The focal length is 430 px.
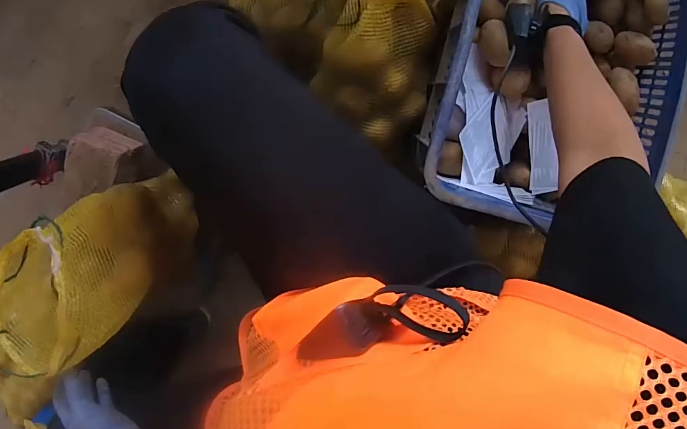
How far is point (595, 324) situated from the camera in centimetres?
15.0

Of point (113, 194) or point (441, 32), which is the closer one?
point (113, 194)

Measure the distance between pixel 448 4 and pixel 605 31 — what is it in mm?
259

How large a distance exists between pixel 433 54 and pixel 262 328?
0.422m

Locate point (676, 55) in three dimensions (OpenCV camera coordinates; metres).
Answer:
(0.490, -0.223, 0.447)

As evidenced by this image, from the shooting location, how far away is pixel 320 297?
362 mm

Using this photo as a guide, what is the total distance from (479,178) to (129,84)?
1.490 feet

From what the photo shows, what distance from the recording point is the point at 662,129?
1.573ft

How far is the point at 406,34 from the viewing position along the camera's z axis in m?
0.545

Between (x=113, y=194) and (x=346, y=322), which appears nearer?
(x=346, y=322)

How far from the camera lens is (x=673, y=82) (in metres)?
0.456

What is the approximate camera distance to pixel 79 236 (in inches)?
15.65

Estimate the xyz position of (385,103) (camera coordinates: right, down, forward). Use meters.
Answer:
(0.059, -0.155, 0.580)

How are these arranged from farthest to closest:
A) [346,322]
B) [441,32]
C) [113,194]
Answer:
[441,32]
[113,194]
[346,322]

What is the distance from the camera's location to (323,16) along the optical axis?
1.873 feet

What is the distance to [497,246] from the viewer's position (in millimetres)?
696

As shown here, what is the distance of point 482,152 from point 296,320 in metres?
0.354

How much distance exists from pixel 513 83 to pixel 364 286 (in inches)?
16.24

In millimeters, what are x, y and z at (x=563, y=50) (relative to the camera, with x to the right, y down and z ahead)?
(243, -177, 397)

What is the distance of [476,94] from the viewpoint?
0.548 m

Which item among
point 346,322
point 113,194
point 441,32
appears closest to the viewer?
point 346,322

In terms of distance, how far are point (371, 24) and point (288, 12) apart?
156 mm
